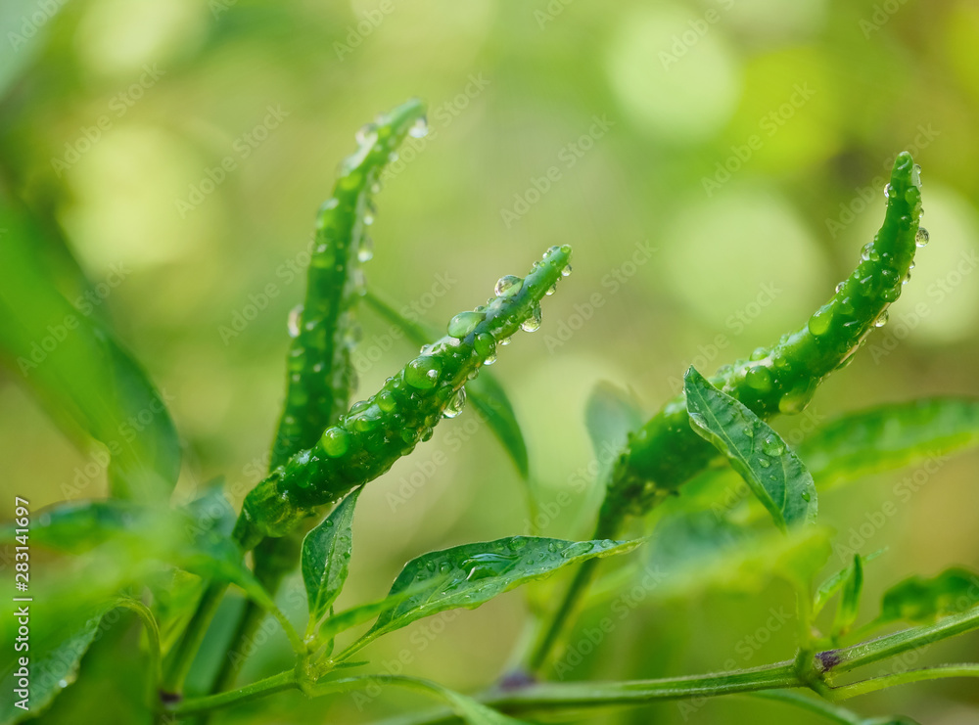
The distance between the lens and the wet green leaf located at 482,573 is 0.113 m.
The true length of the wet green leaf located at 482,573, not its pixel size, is 0.026 m.
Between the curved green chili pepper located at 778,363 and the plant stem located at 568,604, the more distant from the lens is the plant stem.
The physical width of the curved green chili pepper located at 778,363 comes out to 0.007 m.
